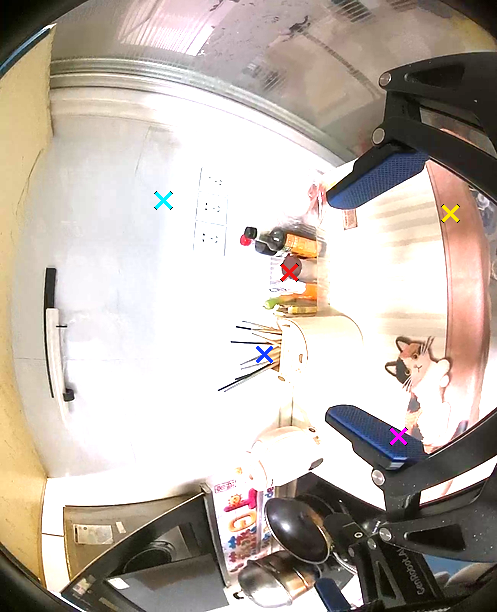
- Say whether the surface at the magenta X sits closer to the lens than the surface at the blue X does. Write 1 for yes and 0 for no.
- 1
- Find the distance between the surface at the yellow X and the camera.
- about 0.350 m
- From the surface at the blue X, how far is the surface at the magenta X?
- about 0.470 m
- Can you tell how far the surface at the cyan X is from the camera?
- about 0.530 m
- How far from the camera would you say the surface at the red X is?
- about 0.604 m
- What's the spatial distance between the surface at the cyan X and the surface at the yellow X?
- about 0.680 m
